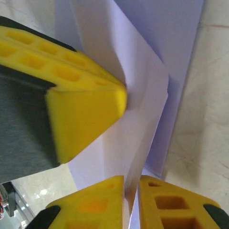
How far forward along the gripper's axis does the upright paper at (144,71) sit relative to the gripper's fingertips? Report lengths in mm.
15 mm
